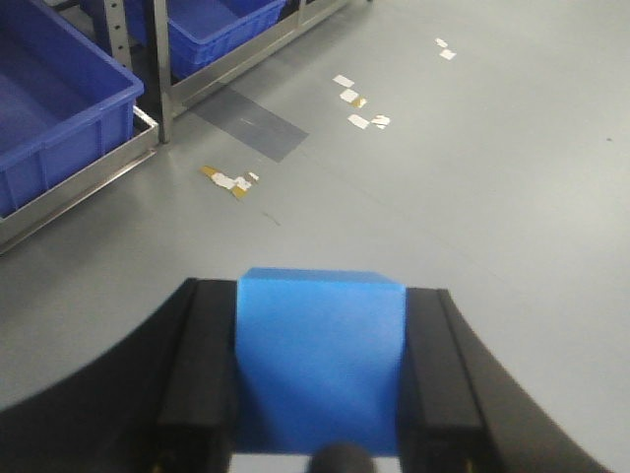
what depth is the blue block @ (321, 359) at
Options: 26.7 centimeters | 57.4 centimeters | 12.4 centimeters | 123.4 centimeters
12.4 centimeters
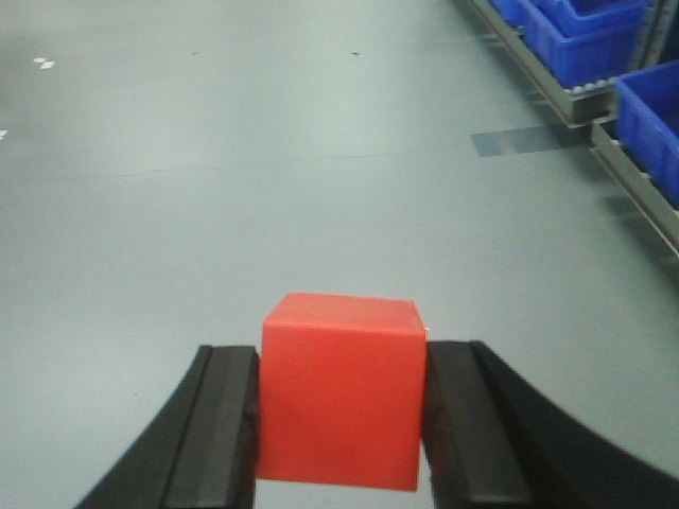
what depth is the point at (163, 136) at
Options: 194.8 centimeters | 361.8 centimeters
194.8 centimeters
